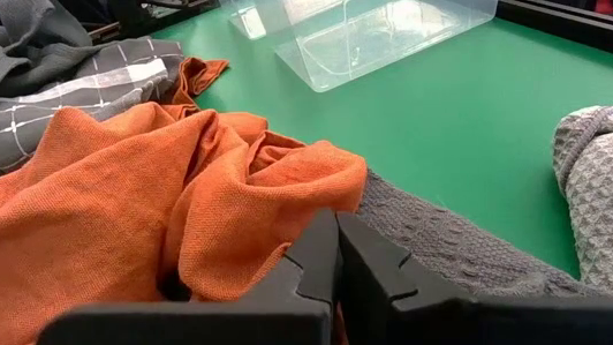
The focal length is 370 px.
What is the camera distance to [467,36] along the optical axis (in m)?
0.40

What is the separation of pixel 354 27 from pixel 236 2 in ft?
0.77

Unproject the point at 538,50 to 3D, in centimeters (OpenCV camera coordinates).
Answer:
(21.6, -11.4, 34.6)

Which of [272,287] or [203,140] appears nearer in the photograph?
[272,287]

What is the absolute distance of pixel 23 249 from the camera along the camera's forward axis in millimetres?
145

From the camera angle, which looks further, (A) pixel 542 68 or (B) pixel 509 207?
(A) pixel 542 68

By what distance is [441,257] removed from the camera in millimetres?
149

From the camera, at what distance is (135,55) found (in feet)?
1.45

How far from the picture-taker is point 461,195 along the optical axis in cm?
23.1

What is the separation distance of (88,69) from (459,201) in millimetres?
424

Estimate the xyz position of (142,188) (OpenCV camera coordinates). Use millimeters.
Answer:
(-74, 7, 166)

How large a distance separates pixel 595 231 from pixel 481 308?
17.1 cm

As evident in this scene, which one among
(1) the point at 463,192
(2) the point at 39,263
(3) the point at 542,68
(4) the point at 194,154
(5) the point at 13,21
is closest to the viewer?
(2) the point at 39,263

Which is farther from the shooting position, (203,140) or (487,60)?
(487,60)

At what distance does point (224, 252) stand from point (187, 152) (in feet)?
0.22

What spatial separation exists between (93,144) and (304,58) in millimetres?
214

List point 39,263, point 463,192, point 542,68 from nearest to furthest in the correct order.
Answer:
1. point 39,263
2. point 463,192
3. point 542,68

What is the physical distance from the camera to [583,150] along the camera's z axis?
191 mm

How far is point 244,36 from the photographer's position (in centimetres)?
52.6

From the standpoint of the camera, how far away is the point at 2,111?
329 mm

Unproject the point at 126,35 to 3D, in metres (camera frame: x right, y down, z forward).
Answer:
(-0.318, -0.242, 0.639)

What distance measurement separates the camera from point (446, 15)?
38.5 cm

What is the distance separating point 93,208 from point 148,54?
0.35 m
